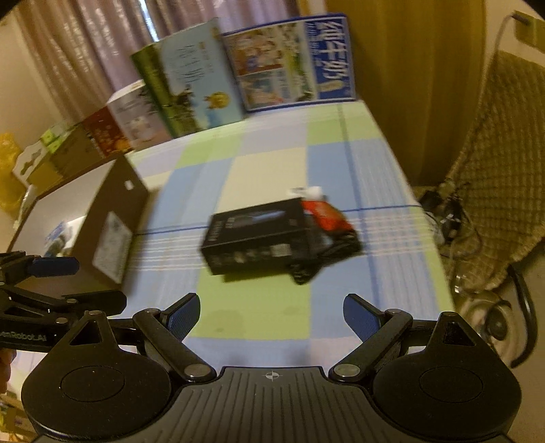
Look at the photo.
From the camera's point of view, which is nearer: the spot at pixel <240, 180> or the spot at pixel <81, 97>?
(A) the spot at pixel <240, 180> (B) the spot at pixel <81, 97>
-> A
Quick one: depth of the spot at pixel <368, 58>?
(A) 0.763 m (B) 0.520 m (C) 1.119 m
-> B
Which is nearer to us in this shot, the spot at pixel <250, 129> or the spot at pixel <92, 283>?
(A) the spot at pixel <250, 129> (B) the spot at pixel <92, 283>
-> B
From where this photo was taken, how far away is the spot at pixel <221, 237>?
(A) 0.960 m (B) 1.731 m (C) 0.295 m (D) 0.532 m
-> C
